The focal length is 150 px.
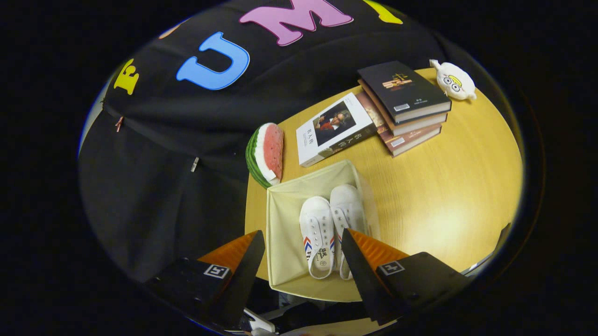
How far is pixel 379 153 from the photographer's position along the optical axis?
0.39 m

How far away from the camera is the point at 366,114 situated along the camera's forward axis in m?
0.37

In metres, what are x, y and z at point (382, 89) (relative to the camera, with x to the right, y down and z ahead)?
(0.208, -0.256, 0.303)

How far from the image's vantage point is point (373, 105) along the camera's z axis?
409 millimetres

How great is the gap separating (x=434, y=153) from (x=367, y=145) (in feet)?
0.68

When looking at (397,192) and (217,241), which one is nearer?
(397,192)

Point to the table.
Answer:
[444, 196]

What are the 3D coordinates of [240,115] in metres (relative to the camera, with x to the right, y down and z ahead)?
(-0.350, -0.377, 0.747)

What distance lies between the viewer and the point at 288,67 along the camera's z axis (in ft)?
1.73

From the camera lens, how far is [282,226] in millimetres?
338

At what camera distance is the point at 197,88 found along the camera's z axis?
52.0 centimetres

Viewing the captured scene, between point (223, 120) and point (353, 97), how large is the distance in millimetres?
709

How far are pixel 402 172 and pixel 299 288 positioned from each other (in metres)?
0.40

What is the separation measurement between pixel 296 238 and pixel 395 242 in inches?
9.79

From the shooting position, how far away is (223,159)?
1020 millimetres

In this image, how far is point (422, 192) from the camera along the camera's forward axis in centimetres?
28.5

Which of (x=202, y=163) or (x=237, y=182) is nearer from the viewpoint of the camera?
(x=202, y=163)
